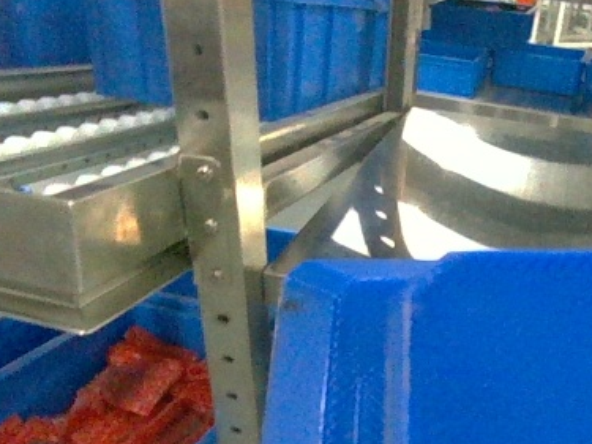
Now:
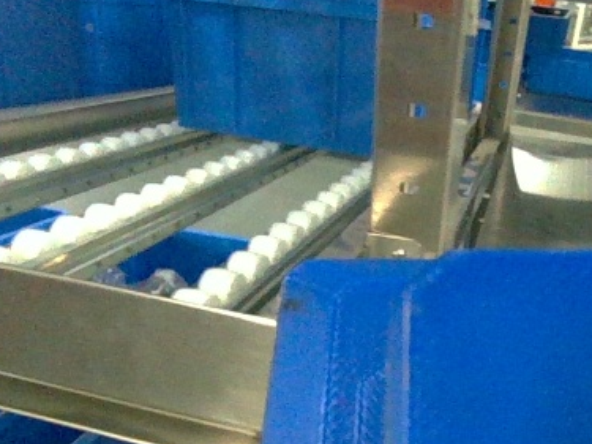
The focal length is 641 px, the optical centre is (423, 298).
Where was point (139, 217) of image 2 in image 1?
[24, 156]
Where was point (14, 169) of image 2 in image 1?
out of view
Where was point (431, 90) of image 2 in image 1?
[207, 34]
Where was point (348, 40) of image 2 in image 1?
hidden
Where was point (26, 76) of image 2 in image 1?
out of view
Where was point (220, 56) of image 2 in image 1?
[127, 31]
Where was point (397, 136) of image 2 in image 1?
[187, 72]
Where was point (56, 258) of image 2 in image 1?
out of view
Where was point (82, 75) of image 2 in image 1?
[13, 49]
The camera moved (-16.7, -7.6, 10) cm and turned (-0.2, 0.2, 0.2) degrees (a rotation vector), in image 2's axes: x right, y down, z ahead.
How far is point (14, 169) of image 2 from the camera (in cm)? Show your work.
Match in image 1: out of view, so can't triangulate
Depth ≈ 59.8 cm
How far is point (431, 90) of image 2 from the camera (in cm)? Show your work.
Match in image 1: (207, 34)
Lens distortion: small
With the camera's turn undone = (207, 34) rotated by (0.2, -0.2, -0.2) degrees = (203, 32)
Disparity in x = 203 − 431 = -228 px
Pixels from centre = 203 − 423 = -220 px
Depth = (focal length × move right − pixels from centre × move ahead) ÷ disparity = (641 × (-16.7) − (-220) × 10) ÷ (-228) = (-10704.7 − (-2200)) ÷ (-228) = -8504.7 ÷ (-228) = 37.3 cm
